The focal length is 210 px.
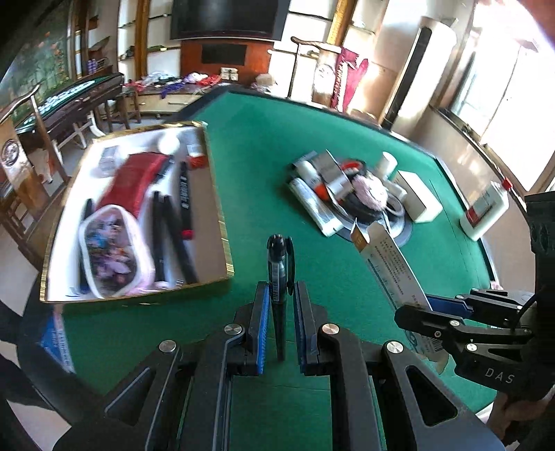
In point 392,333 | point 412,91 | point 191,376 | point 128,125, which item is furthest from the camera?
point 128,125

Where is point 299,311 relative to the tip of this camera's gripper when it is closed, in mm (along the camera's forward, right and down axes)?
(-35, 10, 1)

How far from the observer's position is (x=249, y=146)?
15.16 inches

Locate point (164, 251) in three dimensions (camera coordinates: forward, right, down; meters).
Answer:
(0.213, -0.127, 0.019)

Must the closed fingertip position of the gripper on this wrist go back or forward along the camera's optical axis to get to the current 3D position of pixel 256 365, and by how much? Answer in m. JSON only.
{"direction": "back", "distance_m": 0.064}

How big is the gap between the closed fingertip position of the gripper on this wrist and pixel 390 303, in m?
0.092

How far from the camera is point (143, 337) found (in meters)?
0.167

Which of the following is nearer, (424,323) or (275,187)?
(424,323)

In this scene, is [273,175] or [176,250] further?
[273,175]

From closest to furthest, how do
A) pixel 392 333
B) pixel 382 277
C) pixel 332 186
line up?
1. pixel 382 277
2. pixel 392 333
3. pixel 332 186

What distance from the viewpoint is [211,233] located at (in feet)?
0.808

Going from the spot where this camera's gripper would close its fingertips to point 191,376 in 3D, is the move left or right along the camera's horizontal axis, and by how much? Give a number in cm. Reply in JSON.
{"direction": "left", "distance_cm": 3.4}

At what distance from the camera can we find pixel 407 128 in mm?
1526

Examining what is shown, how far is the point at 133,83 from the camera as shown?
1574mm

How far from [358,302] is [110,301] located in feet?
0.906

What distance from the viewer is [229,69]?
66.43 inches

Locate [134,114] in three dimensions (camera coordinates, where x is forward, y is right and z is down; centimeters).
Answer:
(160.4, -152.6, -127.5)

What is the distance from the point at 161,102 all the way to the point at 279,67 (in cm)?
123.8

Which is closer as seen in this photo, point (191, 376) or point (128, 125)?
point (191, 376)

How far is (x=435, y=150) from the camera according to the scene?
4.460ft

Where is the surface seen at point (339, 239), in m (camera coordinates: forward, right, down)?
(0.286, 0.085, 0.007)

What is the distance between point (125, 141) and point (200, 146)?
0.155m

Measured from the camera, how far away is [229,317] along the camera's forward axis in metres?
0.201

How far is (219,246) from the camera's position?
23.9 cm

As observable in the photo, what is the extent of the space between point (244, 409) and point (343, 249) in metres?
0.227

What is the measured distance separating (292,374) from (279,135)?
434mm

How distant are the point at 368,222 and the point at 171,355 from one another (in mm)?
314
